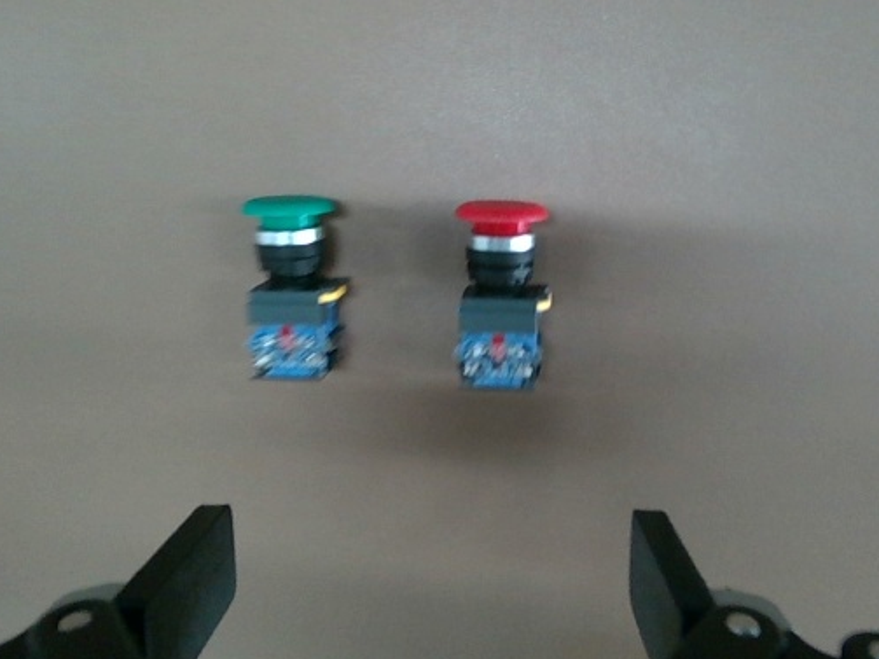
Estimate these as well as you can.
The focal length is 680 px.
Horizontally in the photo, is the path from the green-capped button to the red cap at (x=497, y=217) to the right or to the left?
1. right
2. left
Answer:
1
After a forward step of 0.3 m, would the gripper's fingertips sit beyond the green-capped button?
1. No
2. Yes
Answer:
2
